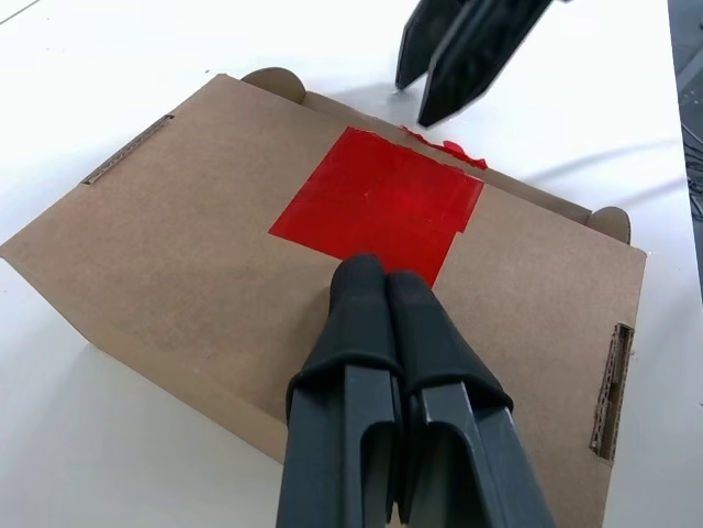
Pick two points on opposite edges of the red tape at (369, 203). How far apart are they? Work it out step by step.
Physical size ≈ 4.6 cm
Edge pixels: (308, 178), (454, 238)
Size in pixels = √((454 - 308)² + (238 - 178)²) = 158 px
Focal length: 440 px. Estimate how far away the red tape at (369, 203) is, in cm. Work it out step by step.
Distance from the camera = focal length × physical size / size in pixels = 440 × 4.6 / 158 = 12.8 cm
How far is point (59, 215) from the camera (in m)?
0.112
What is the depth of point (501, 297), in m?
0.112
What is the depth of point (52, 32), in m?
0.259
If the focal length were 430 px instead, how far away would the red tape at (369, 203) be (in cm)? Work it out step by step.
Distance from the camera = focal length × physical size / size in pixels = 430 × 4.6 / 158 = 12.5 cm
